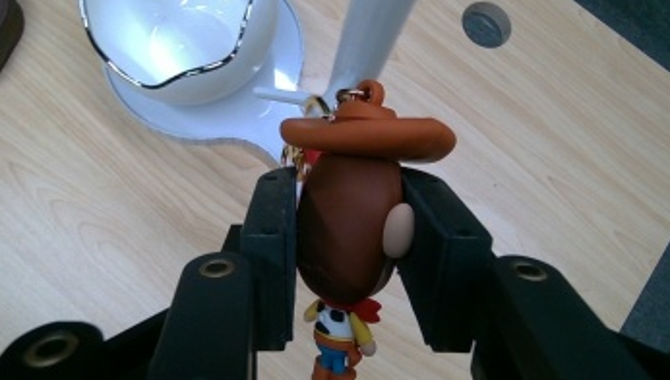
Q1. Along the viewing direction, how far away is the cowboy keychain at (349,237)? I need it in millimeters. Just the number.
A1. 88

Q2. Would the spot at pixel (279,63) be farther from the viewpoint than the spot at pixel (101,313)? True or false?
A2. True

Q3. What distance is the spot at pixel (332,61) from the camera at? I need it in millimeters. Just the number.
A3. 381

